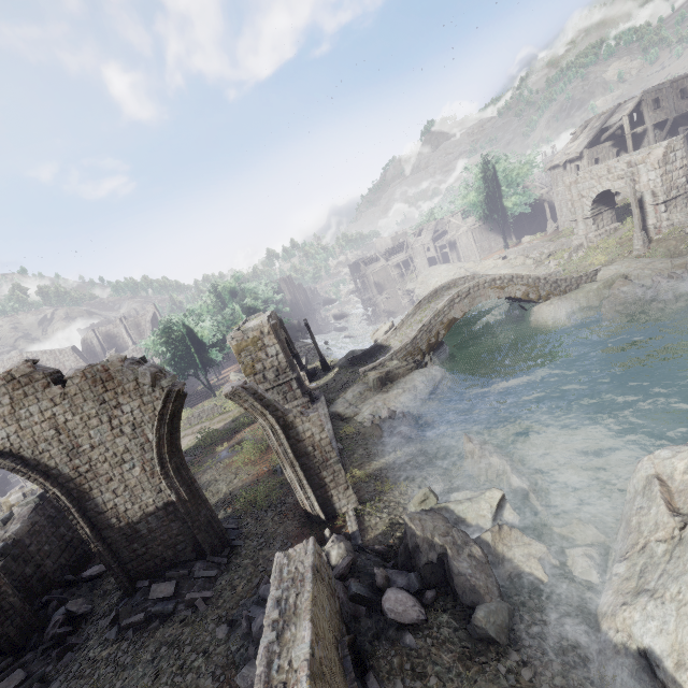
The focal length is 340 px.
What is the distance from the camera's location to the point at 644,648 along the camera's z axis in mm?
5910

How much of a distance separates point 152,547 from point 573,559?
11742 millimetres

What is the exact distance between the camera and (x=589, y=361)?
18688mm

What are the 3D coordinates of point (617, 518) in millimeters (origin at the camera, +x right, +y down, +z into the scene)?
(7990, 5102, 10047)

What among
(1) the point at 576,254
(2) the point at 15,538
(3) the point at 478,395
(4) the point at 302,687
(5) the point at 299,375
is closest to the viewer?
(4) the point at 302,687

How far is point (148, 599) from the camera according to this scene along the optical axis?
9.69 meters

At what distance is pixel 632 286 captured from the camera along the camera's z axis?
22453 mm

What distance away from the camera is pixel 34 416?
9102 mm

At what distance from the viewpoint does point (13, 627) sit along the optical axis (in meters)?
9.88

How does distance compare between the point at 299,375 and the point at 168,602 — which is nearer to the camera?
the point at 168,602

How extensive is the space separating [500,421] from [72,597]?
1816 centimetres

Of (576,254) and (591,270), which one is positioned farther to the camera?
(576,254)

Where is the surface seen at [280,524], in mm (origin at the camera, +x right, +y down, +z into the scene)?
(-2193, 6175, 11797)

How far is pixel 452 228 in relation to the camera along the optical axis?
59.9 metres

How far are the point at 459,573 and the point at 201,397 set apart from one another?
3455 centimetres

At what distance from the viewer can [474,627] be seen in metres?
7.01

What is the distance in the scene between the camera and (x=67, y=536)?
46.3ft

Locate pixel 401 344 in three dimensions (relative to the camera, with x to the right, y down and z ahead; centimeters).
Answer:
(408, 4, 2438)

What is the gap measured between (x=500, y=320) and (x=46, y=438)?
97.4 ft

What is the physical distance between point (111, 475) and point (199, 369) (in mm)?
24395

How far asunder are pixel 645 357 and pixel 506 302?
14486 millimetres

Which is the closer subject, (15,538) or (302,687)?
(302,687)

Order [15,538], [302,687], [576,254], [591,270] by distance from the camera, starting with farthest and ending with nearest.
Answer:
[576,254], [591,270], [15,538], [302,687]
